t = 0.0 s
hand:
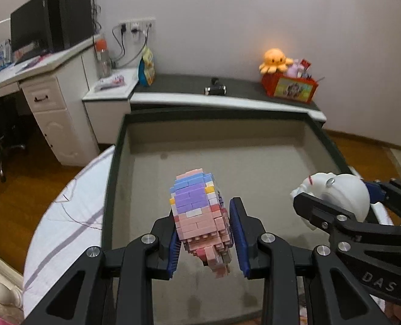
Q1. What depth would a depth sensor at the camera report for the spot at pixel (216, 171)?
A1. About 24.4 cm.

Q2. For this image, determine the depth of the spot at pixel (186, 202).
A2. About 9.1 cm.

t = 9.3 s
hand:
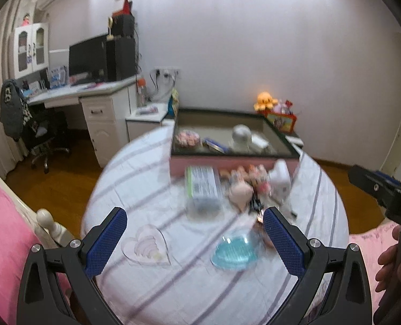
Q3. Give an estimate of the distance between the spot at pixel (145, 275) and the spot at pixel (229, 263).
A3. About 11.2 cm.

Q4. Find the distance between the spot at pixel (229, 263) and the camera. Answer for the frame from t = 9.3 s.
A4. About 18.9 cm.

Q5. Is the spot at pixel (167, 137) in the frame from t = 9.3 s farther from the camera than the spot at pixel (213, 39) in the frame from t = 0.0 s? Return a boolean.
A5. False

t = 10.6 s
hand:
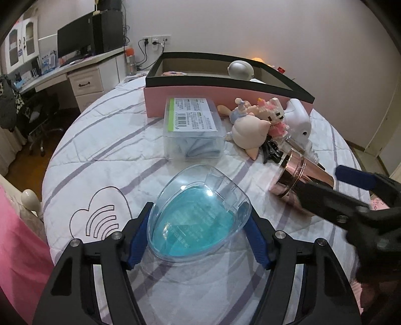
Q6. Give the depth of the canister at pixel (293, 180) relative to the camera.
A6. About 10.6 cm.

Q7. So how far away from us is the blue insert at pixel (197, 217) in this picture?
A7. About 9.1 cm.

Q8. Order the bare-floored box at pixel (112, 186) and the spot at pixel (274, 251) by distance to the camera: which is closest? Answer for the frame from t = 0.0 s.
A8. The spot at pixel (274, 251).

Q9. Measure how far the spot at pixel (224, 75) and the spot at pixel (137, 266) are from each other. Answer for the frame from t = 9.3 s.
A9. About 145.1 cm.

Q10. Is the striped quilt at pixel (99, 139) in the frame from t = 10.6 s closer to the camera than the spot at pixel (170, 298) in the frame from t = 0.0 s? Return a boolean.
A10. False

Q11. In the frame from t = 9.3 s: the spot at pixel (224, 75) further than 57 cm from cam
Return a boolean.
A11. True

